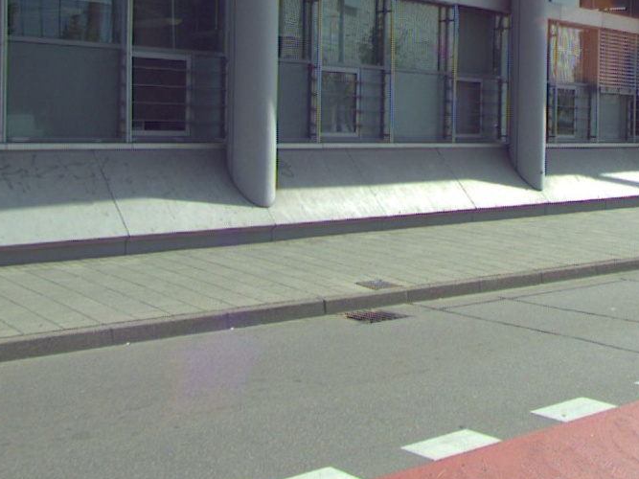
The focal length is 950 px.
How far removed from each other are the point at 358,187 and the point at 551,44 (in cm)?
620

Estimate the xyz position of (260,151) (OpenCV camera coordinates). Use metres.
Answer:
(-0.71, -1.01, 11.36)

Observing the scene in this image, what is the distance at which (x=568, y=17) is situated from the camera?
17.0 metres

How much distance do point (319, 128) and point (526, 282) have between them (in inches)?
162

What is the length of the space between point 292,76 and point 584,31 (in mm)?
7885

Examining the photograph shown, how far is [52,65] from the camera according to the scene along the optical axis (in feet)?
33.9

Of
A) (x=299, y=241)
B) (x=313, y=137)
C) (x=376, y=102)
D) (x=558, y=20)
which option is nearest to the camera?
(x=299, y=241)

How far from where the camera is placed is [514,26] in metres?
15.5

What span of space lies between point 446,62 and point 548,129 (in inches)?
83.6

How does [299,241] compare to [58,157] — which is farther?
[299,241]

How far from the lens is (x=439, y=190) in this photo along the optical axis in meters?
13.8

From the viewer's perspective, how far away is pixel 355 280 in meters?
9.04

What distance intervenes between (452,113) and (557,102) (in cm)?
287

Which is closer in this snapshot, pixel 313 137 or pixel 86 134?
pixel 86 134

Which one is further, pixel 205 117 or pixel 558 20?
pixel 558 20

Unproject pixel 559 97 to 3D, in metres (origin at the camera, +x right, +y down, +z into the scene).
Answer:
(4.77, -2.72, 18.60)

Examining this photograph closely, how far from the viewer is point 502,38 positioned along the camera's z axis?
15.9 metres

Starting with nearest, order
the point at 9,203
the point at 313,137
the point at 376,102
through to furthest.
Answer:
the point at 9,203 < the point at 313,137 < the point at 376,102

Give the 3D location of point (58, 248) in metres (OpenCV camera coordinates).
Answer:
(-2.59, 0.07, 9.60)

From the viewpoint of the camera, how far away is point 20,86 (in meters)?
10.2

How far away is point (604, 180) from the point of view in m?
17.1

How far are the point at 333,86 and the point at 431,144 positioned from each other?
6.25 ft

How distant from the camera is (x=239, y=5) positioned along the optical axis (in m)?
11.2
